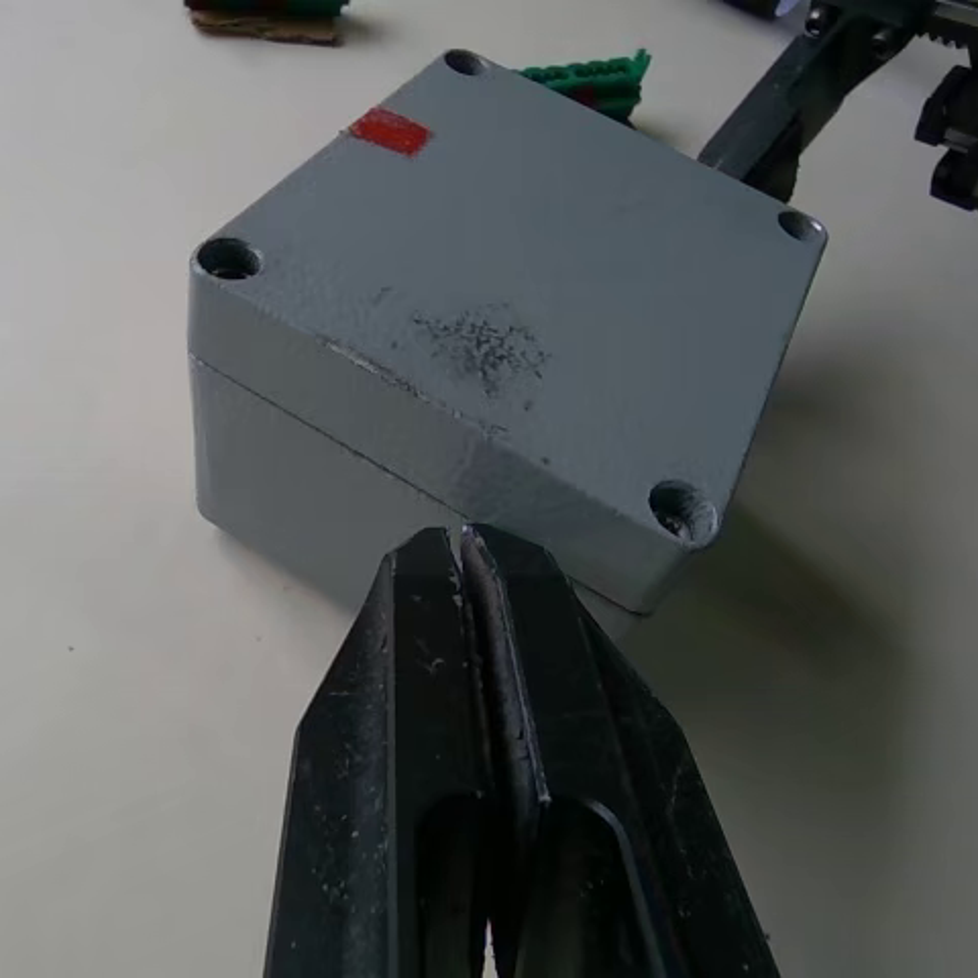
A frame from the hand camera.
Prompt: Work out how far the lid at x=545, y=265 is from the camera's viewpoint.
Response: 11.0 cm from the camera.

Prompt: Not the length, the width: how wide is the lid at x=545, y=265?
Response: Somewhere near 6.9 cm.

